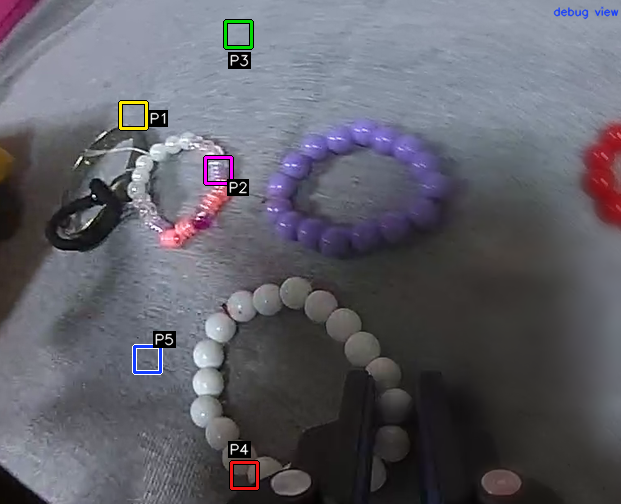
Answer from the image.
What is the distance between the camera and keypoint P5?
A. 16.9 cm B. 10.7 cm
A.
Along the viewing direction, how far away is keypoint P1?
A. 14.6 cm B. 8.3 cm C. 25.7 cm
C.
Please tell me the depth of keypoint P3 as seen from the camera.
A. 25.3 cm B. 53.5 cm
A.
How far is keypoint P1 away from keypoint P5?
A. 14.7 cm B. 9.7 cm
A.
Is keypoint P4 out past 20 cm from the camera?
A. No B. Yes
A.
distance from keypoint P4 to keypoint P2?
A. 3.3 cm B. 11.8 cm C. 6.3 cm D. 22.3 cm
B.
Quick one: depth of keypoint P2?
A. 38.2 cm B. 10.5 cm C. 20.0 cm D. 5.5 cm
C.
